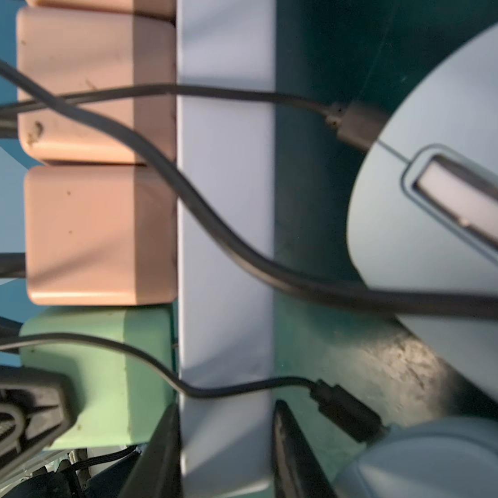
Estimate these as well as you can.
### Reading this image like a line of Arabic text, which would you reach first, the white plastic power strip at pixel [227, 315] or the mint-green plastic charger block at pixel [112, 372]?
the white plastic power strip

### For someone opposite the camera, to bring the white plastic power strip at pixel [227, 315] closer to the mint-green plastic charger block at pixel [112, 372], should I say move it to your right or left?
right

